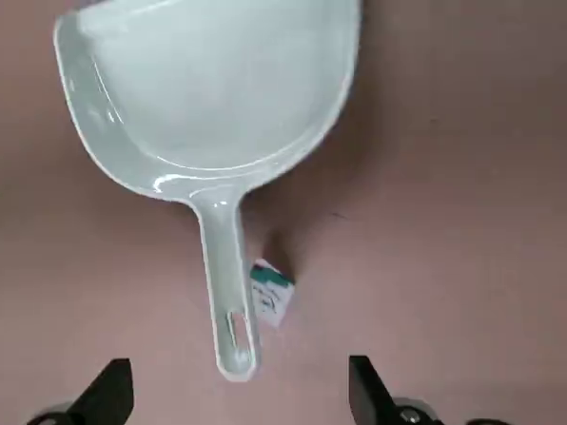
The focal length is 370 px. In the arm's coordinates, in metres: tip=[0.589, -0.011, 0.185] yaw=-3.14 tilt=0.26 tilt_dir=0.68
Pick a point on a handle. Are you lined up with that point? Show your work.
Handle: pixel (229, 290)
Spot straight below the gripper: (294, 238)
Gap right in the image ≈ -0.038 m
Gap up in the image ≈ -0.020 m
Image right, in the arm's axes = (cos(yaw), sin(yaw)) = (cos(-3.14), sin(-3.14)) = (-1.000, -0.002)
Image up, in the arm's axes = (-sin(yaw), cos(yaw)) = (0.002, -1.000)
Move = gap right × image right + gap up × image up = -0.038 × (-1.000, -0.002) + (-0.020) × (0.002, -1.000) = (0.038, 0.020) m
New position = tip + move = (0.589, -0.011) + (0.038, 0.020) = (0.627, 0.009) m
Distance to move = √(0.038² + 0.020²) = 0.043 m
Lined up (within 0.02 m)? 0.043 ≥ 0.02, so no
